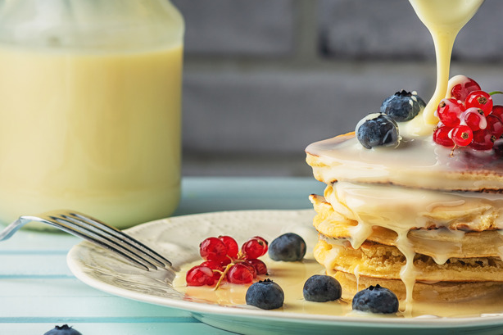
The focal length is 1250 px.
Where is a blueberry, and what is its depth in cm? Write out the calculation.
Position in the image: (377, 131)
Edges: (355, 129), (398, 133)
Size in the image = sqrt((398 - 355)^2 + (133 - 129)^2) = 43 px
True size ≈ 1.5 cm
Depth = focal length * true size / size in the image = 1250 * 1.5 / 43 = 43.6 cm
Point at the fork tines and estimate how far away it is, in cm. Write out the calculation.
Position in the image: (107, 238)
Edges: (40, 215), (169, 266)
Size in the image = sqrt((169 - 40)^2 + (266 - 215)^2) = 139 px
True size ≈ 5.0 cm
Depth = focal length * true size / size in the image = 1250 * 5.0 / 139 = 45.0 cm
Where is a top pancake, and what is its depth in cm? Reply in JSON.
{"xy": [436, 163], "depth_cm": 40.9}
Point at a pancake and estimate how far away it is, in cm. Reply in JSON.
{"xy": [463, 242], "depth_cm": 41.1}
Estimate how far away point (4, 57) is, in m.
0.514
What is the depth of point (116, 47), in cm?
51.0
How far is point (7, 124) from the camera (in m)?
0.517
